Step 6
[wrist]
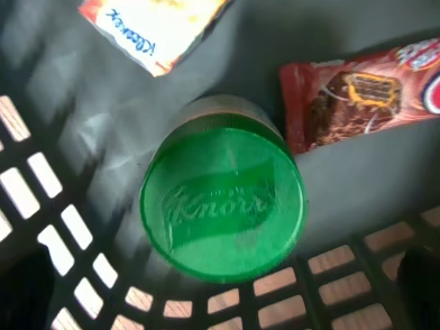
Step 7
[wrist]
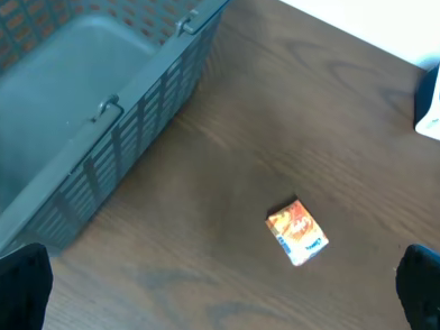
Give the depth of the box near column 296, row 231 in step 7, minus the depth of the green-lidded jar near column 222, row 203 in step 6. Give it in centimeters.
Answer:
34.5 cm
